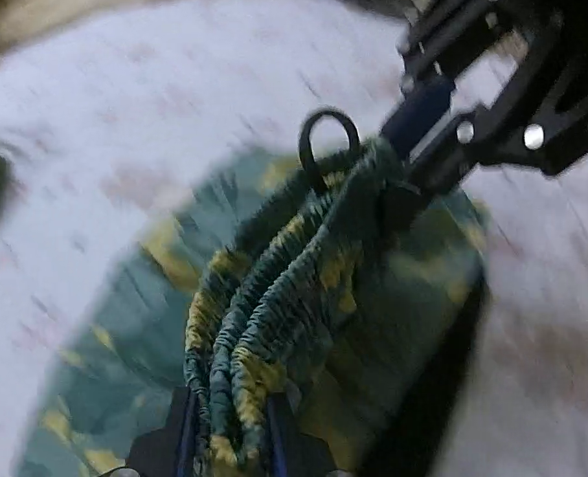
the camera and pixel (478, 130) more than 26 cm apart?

No

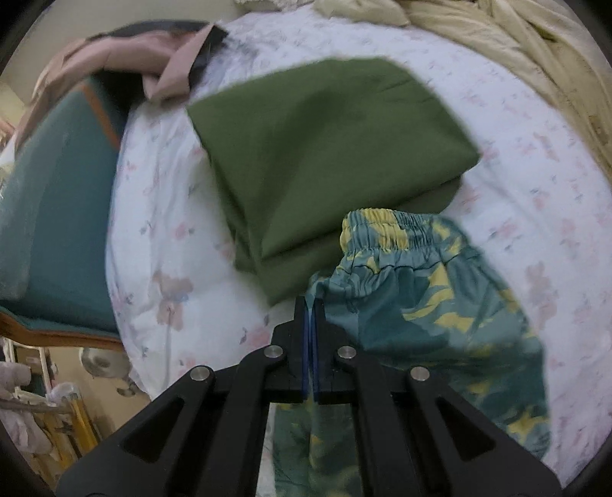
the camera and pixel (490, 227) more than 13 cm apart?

Yes

